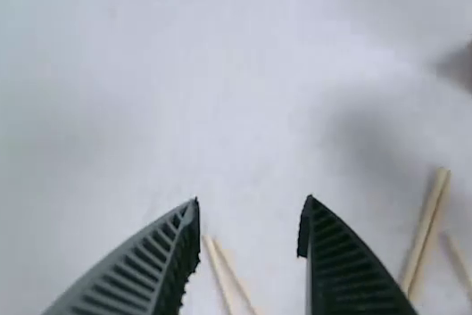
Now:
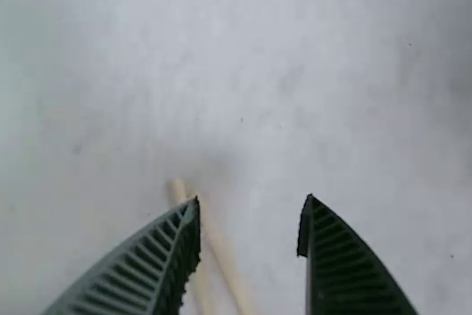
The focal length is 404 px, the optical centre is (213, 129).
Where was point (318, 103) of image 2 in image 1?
[269, 182]
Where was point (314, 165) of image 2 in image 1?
[269, 216]
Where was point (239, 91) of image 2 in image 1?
[226, 179]
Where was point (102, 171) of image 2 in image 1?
hidden
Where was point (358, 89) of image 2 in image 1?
[288, 173]
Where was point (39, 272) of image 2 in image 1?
hidden
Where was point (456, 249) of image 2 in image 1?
hidden
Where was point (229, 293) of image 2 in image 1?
[231, 290]
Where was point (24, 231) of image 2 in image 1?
hidden
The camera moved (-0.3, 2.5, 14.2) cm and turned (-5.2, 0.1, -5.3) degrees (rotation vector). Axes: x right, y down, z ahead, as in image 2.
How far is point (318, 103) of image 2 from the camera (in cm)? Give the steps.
Match in image 1: (269, 182)
Lens distortion: small
With the camera's turn undone = (269, 182) rotated by (5.2, -0.1, 5.3) degrees = (264, 150)
Disparity in x = 264 - 318 = -54 px
Pixels from centre = 264 - 213 = 51 px
Depth = (focal length · move right - pixels from centre · move ahead) / disparity = (404 · (-0.3) - 51 · 14.2) / (-54) = (-121.2 - 724.2) / (-54) = -845.4 / (-54) = 15.7 cm
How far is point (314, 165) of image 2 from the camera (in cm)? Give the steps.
Match in image 1: (269, 216)
Lens distortion: small
With the camera's turn undone = (269, 216) rotated by (5.2, -0.1, 5.3) degrees = (261, 183)
Disparity in x = 261 - 314 = -53 px
Pixels from centre = 261 - 213 = 48 px
Depth = (focal length · move right - pixels from centre · move ahead) / disparity = (404 · (-0.3) - 48 · 14.2) / (-53) = (-121.2 - 681.6) / (-53) = -802.8 / (-53) = 15.1 cm
